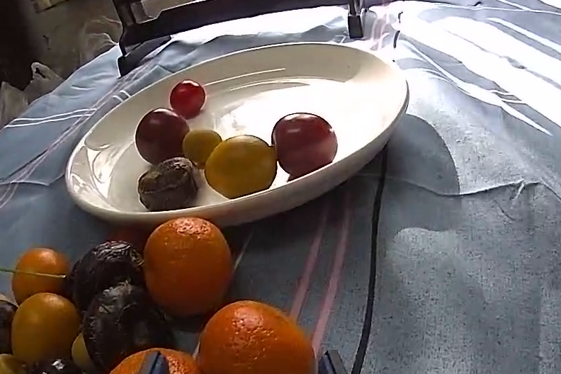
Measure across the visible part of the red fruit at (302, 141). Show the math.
Real size ≈ 3.5 cm
Edge pixels: (277, 152), (332, 130)
Size in the image = sqrt((332 - 277)^2 + (152 - 130)^2) = 59 px
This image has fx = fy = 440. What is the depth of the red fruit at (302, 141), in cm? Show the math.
Depth = focal length * real size / size in the image = 440 * 3.5 / 59 = 26.1 cm
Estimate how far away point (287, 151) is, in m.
0.244
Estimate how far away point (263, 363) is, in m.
0.147
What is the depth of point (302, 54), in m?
0.371
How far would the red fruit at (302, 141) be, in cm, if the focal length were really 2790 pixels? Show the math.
Depth = focal length * real size / size in the image = 2790 * 3.5 / 59 = 165.5 cm
